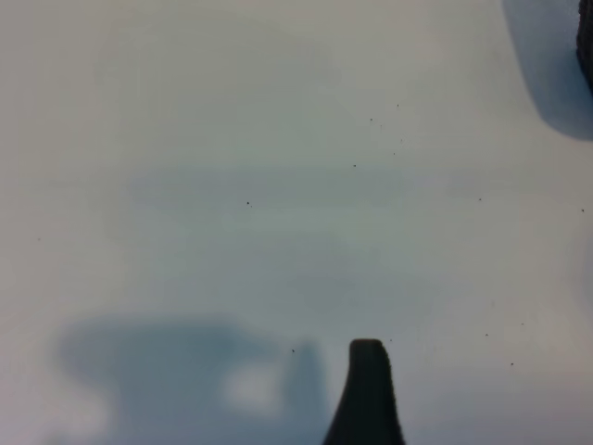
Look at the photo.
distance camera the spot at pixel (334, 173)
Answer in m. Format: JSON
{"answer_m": 0.374}

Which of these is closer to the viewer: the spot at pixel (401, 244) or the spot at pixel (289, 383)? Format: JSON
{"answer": "spot at pixel (289, 383)"}

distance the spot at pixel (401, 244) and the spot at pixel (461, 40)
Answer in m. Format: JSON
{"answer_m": 0.226}

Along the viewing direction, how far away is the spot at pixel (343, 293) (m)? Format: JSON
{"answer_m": 0.325}

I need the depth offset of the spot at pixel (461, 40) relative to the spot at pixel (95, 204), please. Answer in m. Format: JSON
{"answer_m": 0.095}

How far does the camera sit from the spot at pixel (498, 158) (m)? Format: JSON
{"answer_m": 0.384}

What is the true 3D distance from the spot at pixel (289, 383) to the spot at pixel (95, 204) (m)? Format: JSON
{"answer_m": 0.192}

